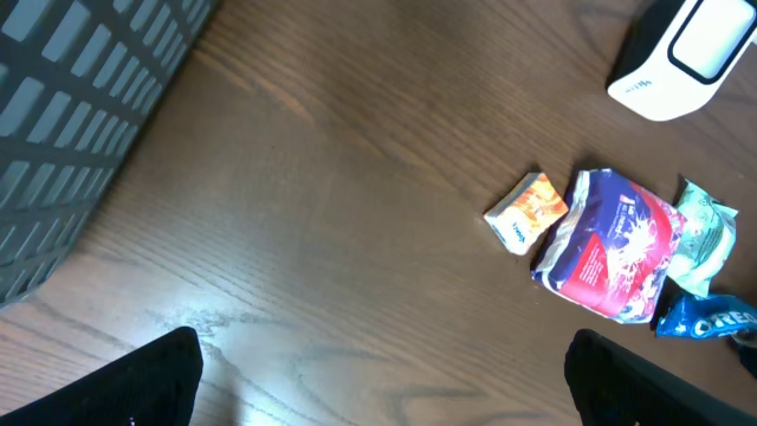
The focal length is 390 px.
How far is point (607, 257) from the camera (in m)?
0.375
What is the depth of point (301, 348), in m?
0.369
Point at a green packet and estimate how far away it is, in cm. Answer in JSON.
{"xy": [707, 238], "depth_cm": 42.8}
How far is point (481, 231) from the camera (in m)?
0.409
